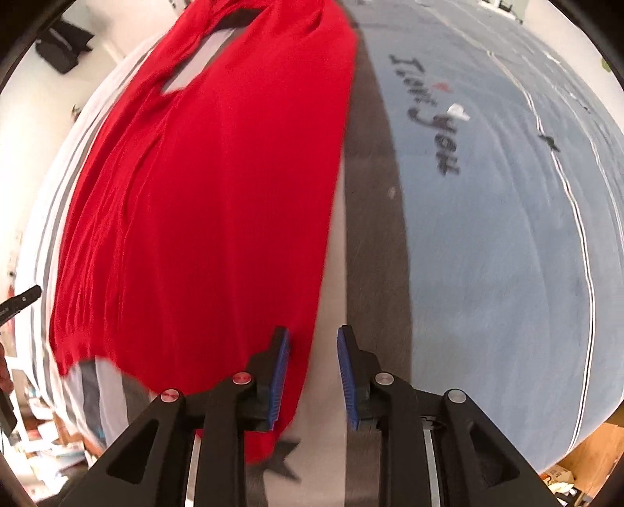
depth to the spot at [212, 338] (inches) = 5
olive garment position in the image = Not in frame
